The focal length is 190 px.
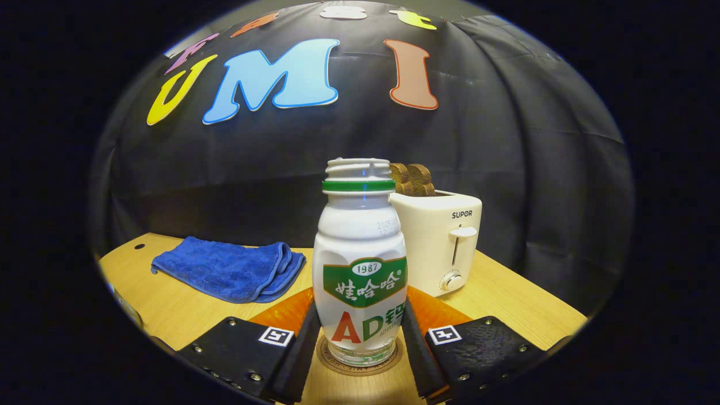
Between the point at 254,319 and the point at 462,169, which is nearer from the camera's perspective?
the point at 254,319

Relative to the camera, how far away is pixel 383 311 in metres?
0.083

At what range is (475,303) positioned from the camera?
19.4cm

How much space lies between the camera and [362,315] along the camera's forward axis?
0.259ft

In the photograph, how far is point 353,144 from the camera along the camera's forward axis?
0.389 metres

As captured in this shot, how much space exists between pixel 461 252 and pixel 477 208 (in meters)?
0.068

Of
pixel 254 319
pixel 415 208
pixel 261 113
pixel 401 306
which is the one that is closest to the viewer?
pixel 254 319

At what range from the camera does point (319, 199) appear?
15.83 inches

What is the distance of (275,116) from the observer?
342 mm

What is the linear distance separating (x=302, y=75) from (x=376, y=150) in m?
0.291

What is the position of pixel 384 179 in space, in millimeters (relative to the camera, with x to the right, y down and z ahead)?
(12, -13, 86)

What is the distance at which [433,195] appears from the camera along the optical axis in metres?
0.267

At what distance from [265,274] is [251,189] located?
0.229m

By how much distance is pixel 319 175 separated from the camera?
15.37 inches

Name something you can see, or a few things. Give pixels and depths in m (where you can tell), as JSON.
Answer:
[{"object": "white water bottle", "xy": [361, 265]}, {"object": "cream toaster", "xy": [441, 239], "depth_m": 0.190}, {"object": "round coaster", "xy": [360, 370]}, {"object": "folded blue cloth", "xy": [232, 271], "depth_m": 0.237}]

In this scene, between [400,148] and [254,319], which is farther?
[400,148]

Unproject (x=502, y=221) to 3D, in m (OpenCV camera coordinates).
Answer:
(0.436, 0.064, 0.429)

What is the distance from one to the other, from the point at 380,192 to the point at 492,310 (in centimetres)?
27.2
